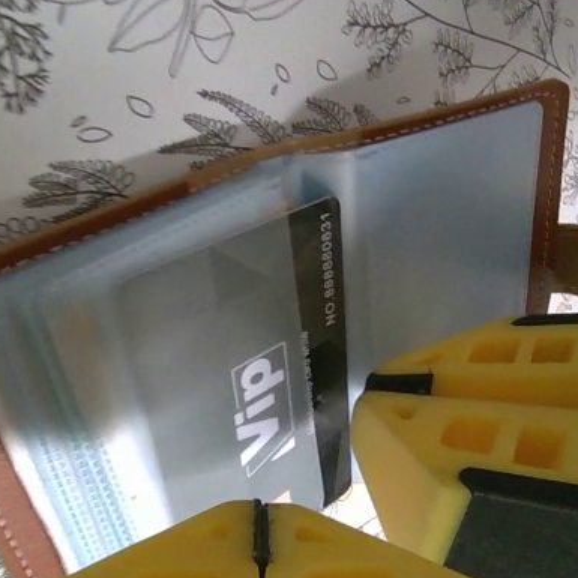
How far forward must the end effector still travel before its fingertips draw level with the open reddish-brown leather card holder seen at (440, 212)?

7.1cm

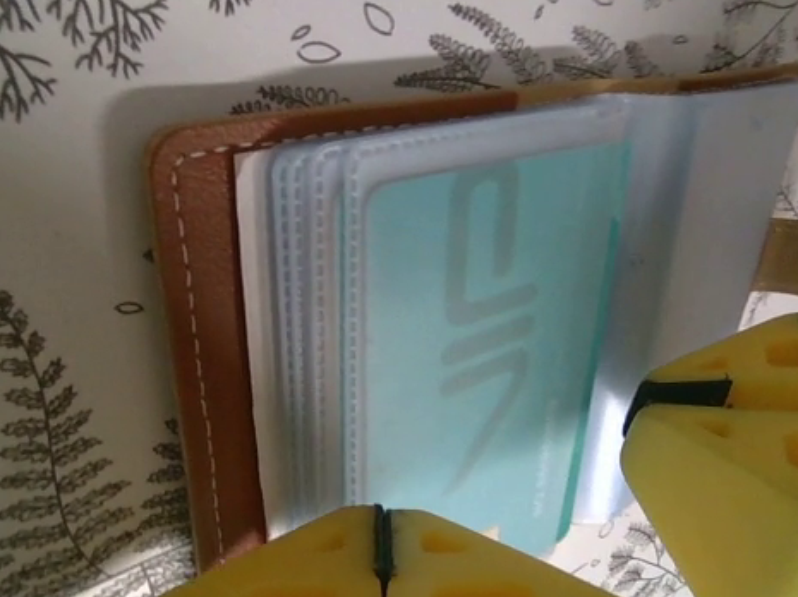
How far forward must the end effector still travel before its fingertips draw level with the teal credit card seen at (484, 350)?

2.3cm

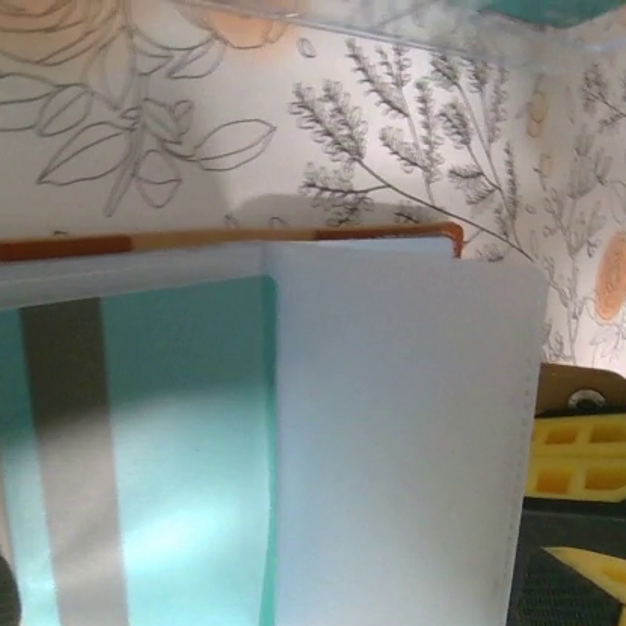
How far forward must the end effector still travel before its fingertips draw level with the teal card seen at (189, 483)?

2.4cm

